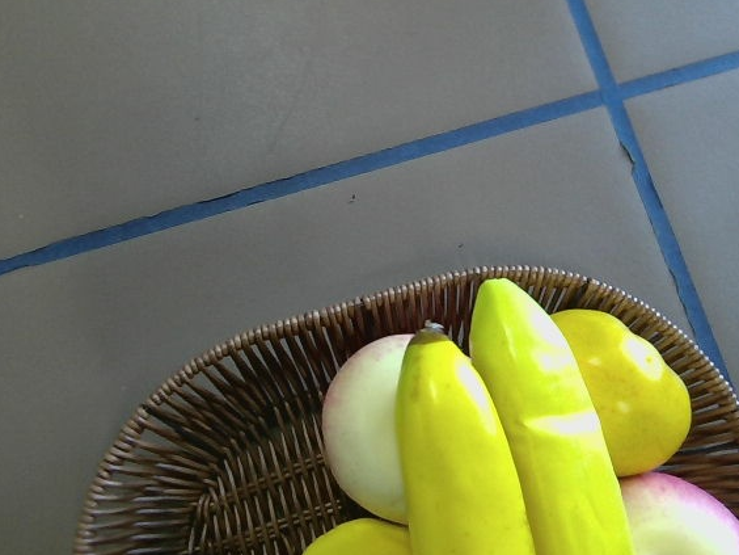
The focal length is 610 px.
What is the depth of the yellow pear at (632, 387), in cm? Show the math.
True size ≈ 6.7 cm
Endpoints: (602, 312), (664, 463)
Size in the image = √((664 − 602)² + (463 − 312)²) = 163 px
Distance = focal length × true size / size in the image = 610 × 6.7 / 163 = 25.1 cm
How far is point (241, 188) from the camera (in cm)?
33.7
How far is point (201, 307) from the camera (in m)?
0.326
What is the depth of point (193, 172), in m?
0.338
